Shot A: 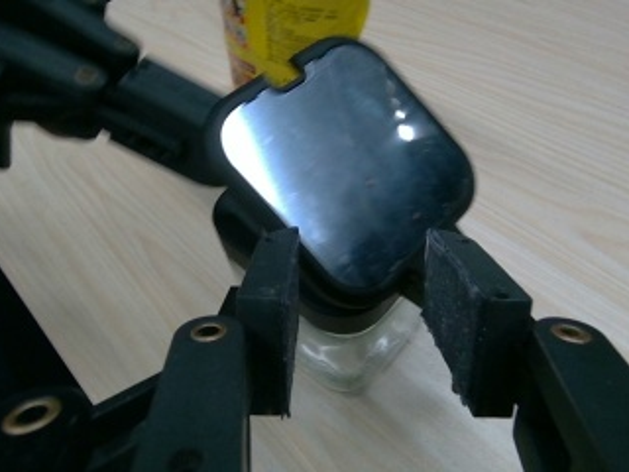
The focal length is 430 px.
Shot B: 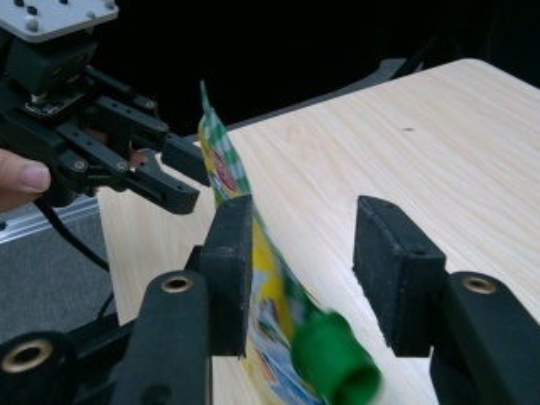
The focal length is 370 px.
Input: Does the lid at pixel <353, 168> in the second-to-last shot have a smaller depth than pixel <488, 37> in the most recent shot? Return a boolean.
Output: True
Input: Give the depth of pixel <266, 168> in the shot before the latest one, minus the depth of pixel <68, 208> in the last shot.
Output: -44.9 in.
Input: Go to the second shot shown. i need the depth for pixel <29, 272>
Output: ~43.3 in.
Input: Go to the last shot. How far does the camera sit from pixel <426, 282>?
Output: ~2.7 in.
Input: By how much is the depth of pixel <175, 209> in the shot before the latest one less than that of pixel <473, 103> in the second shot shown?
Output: 8.8 in.
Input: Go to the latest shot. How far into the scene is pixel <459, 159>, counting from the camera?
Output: ~16.5 in.
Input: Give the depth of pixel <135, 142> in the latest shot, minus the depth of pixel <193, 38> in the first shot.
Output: -5.7 in.
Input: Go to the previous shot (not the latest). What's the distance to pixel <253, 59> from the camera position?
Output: ~10.6 in.
